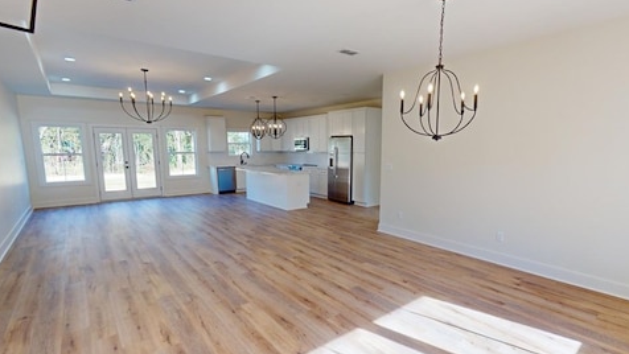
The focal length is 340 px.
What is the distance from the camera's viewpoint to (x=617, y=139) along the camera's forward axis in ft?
9.82

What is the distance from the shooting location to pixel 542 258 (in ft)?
11.6

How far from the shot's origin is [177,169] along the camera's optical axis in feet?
31.7

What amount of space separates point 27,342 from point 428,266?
3.69 m

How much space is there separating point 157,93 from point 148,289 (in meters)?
6.34

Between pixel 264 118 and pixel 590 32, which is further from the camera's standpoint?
pixel 264 118

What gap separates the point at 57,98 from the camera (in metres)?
7.90

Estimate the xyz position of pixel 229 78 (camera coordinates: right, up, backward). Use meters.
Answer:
(-1.59, 1.84, -6.58)

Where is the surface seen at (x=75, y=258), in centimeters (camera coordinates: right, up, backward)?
(-296, -103, -433)

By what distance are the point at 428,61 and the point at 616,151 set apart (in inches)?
89.8

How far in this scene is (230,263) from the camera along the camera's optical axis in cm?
407

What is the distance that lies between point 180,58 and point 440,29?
3.69 m

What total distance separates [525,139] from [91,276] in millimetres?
4933

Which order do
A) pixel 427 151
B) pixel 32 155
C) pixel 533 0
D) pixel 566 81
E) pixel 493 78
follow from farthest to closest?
pixel 32 155
pixel 427 151
pixel 493 78
pixel 566 81
pixel 533 0

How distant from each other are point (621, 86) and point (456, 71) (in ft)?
5.49

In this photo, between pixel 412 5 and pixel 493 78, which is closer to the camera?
pixel 412 5

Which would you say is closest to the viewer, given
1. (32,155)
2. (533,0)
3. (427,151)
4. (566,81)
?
(533,0)

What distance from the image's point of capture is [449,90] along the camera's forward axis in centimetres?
429

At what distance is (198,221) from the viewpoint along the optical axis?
635cm

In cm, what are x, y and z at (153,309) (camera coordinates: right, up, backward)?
(-138, -115, -295)

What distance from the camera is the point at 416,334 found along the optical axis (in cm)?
250

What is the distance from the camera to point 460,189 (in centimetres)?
428

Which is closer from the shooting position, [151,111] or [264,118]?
[151,111]
